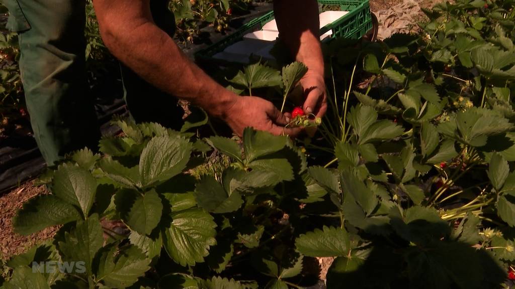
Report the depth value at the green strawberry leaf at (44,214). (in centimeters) roughly 87.6cm
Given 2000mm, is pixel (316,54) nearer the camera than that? yes
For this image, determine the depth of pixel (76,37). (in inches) roughly 47.5in
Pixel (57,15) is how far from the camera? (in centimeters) roughly 114.4cm
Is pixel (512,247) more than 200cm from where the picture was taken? no
